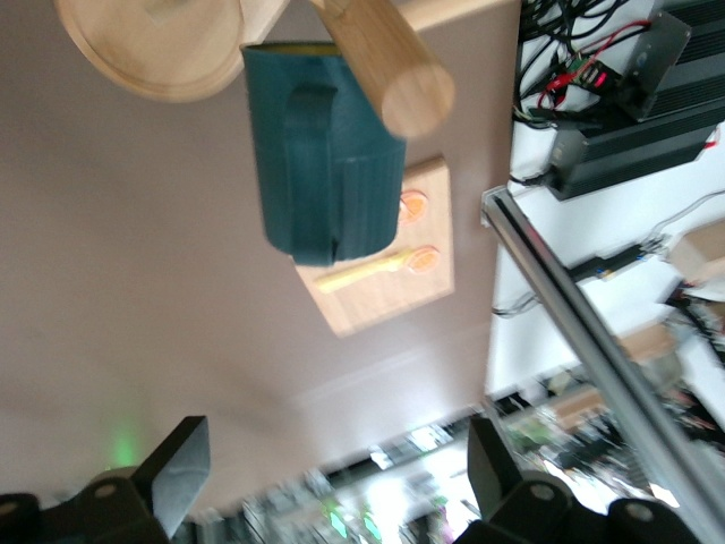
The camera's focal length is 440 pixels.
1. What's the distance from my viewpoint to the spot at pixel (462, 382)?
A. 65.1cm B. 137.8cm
B
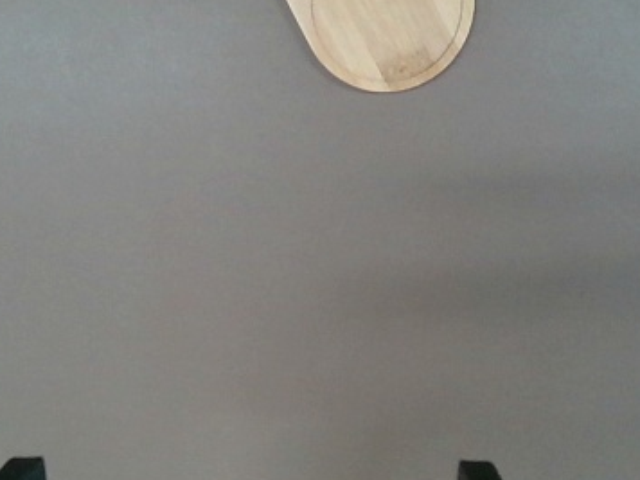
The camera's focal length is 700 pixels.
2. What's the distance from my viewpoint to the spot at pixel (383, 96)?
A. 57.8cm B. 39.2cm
A
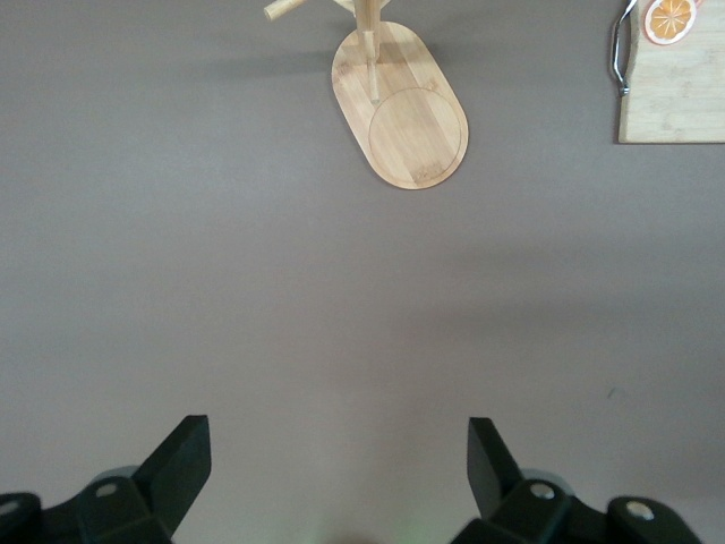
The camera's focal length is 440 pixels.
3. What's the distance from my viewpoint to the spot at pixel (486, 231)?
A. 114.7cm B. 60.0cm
B
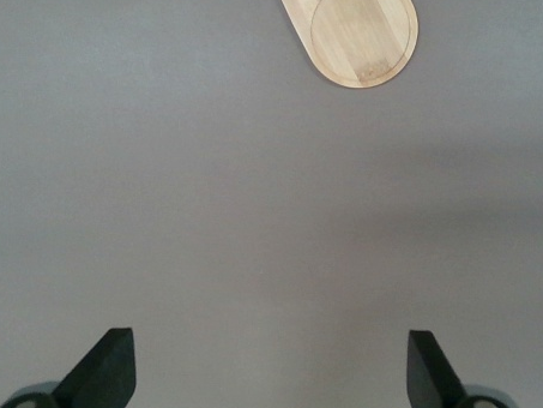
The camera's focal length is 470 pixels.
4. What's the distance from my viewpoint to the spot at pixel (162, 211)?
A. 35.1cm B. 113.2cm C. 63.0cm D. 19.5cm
C
